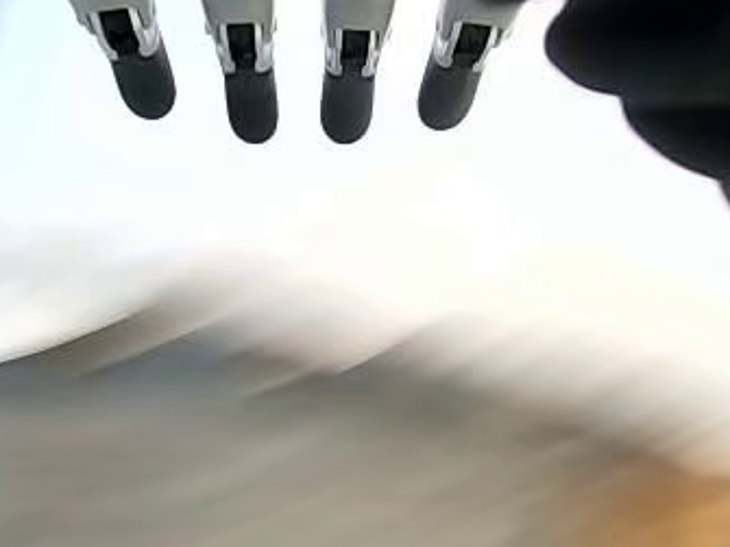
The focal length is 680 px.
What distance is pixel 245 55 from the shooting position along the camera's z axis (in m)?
0.171

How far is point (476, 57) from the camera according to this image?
198 millimetres

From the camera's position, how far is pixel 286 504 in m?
0.977

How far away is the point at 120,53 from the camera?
0.155 m

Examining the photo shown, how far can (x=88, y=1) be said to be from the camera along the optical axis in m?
0.135

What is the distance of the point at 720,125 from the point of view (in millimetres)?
119

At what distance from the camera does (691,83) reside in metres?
0.083

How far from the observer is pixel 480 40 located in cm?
19.2

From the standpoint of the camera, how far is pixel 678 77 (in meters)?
0.083
